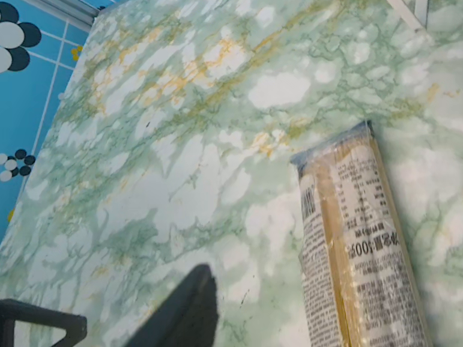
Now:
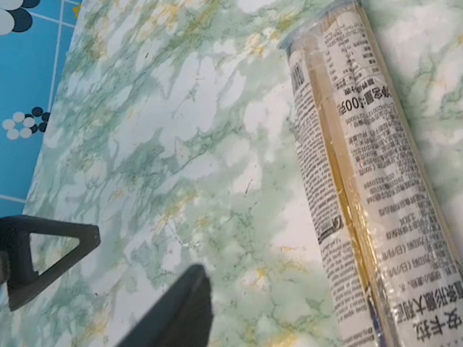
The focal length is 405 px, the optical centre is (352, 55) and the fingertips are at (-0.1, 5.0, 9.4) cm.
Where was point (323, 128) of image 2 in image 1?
[332, 268]
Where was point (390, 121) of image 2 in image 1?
[397, 273]
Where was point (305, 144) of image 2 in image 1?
[313, 280]
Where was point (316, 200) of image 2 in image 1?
[319, 345]
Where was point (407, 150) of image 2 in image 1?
[412, 307]
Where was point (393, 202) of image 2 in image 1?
out of view
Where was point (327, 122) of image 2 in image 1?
[336, 262]
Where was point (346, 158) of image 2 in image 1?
[353, 307]
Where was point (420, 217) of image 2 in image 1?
out of view
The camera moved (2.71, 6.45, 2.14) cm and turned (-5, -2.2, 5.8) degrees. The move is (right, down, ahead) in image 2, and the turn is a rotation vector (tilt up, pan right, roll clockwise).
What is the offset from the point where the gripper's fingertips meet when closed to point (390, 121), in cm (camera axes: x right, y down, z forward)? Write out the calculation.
Same point in image 1: (397, 273)
Lens distortion: small, but non-square pixels can throw off triangulation
Estimated depth ≈ 23.9 cm
Right of the camera ≈ 2.2 cm
Down from the camera ≈ 3.7 cm
Offset = (right, down, depth) - fingertips = (2.2, 3.7, 23.9) - (-0.1, 5.0, 9.4) = (2.3, -1.3, 14.5) cm
If I closed now, would that point be between the fingertips? no
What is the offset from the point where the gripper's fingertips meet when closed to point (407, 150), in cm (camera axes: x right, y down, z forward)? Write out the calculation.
Same point in image 1: (412, 307)
Lens distortion: small, but non-square pixels can throw off triangulation
Estimated depth ≈ 22.9 cm
Right of the camera ≈ 3.1 cm
Down from the camera ≈ 5.1 cm
Offset = (right, down, depth) - fingertips = (3.1, 5.1, 22.9) - (-0.1, 5.0, 9.4) = (3.2, 0.1, 13.5) cm
If I closed now, would that point be between the fingertips? no
